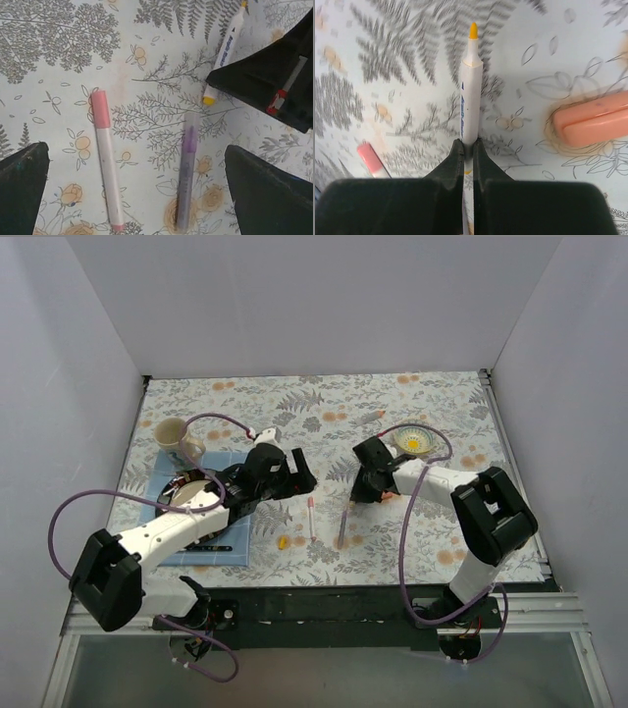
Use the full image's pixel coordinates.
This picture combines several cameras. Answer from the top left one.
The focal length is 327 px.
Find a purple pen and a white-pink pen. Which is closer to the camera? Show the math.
Purple pen: at (186, 176), depth ~ 31.6 cm
White-pink pen: at (105, 160), depth ~ 27.7 cm
Comparison: 27.7 < 31.6
Closer to the camera: white-pink pen
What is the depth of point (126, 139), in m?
0.292
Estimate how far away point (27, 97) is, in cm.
25.1
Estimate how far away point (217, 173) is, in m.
0.345
